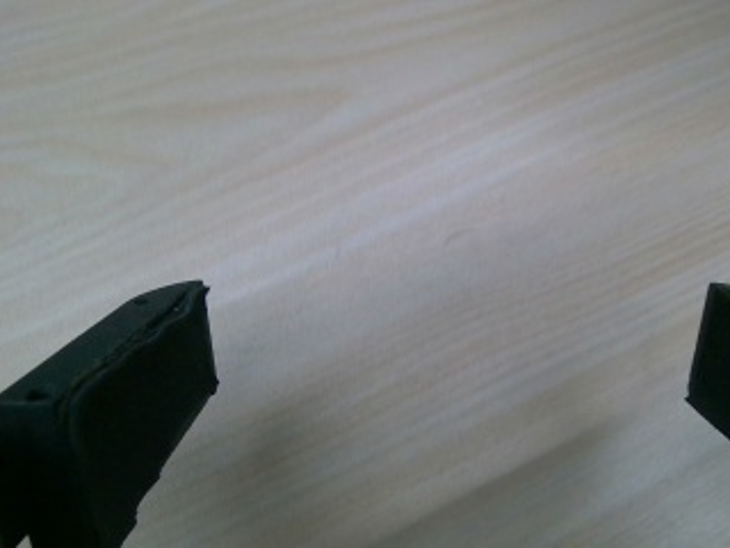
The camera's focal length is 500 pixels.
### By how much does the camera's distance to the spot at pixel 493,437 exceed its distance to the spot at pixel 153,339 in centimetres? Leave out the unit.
3.6

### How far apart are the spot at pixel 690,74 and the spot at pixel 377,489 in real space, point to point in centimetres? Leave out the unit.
15.9

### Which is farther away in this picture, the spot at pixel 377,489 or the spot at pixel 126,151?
spot at pixel 126,151

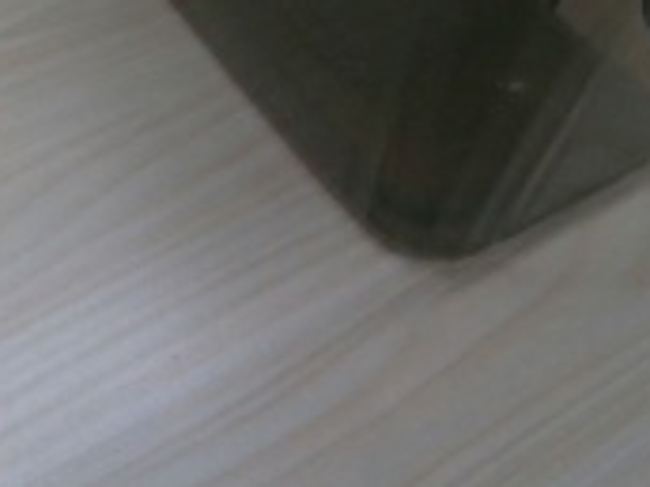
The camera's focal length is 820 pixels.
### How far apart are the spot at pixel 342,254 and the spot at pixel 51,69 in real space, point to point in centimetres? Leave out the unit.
11.8

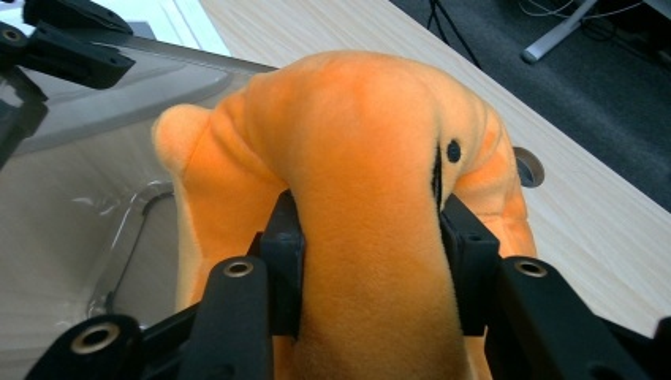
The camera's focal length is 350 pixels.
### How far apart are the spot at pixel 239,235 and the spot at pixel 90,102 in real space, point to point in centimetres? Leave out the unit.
28.2

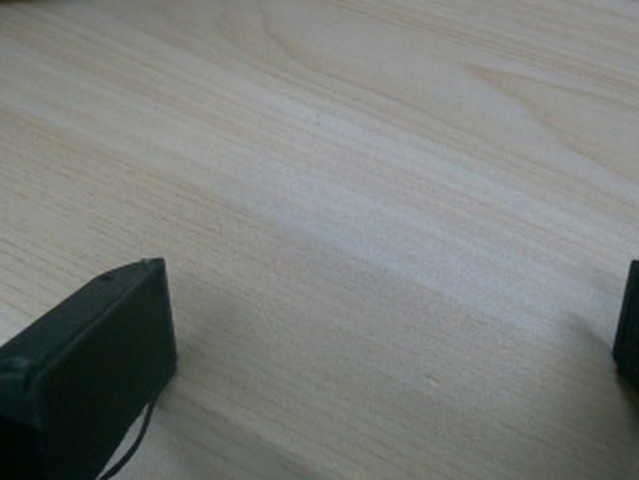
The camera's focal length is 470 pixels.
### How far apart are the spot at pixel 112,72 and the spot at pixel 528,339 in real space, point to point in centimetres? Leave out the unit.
13.5

